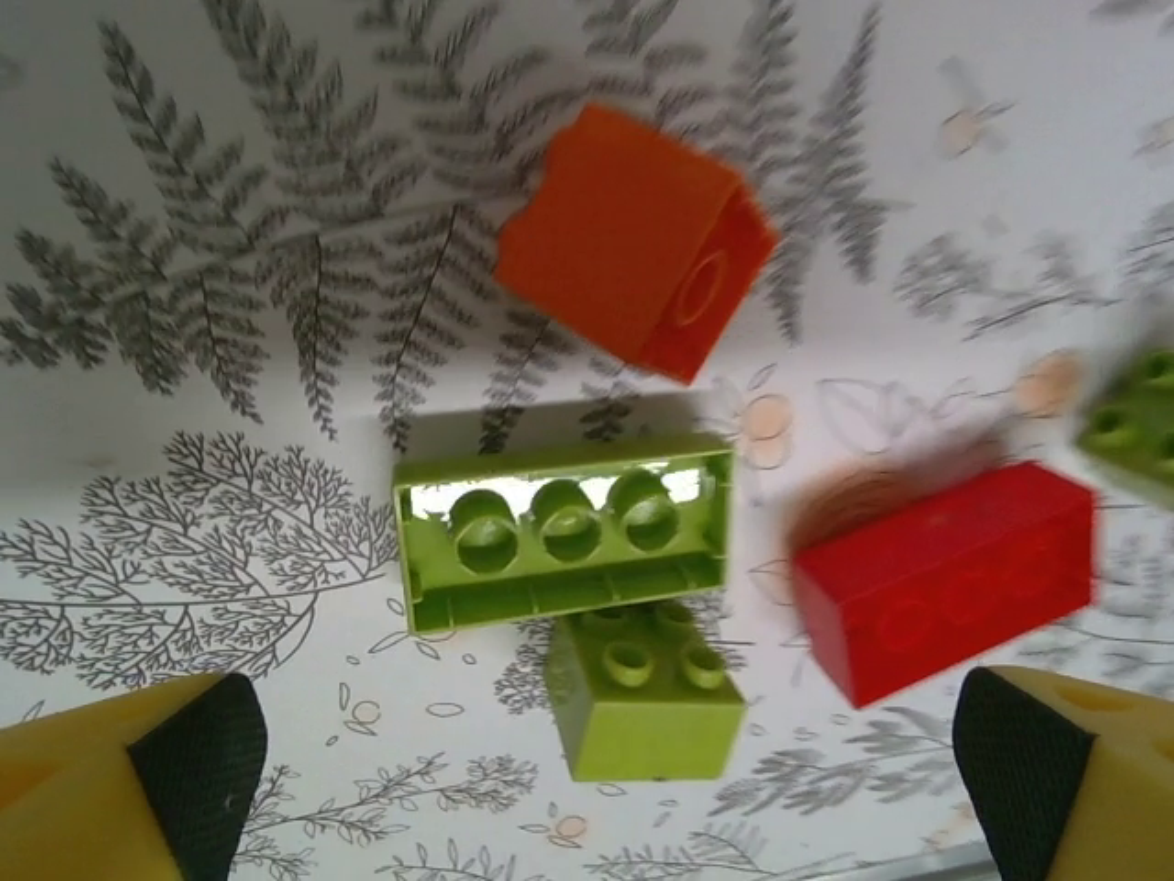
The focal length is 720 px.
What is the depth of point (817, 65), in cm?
12.8
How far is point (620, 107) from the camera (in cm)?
12.2
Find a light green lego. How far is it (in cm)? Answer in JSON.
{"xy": [1127, 435], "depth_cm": 16.2}
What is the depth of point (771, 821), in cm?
19.8
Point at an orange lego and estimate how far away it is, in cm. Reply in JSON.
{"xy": [642, 243], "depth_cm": 10.4}
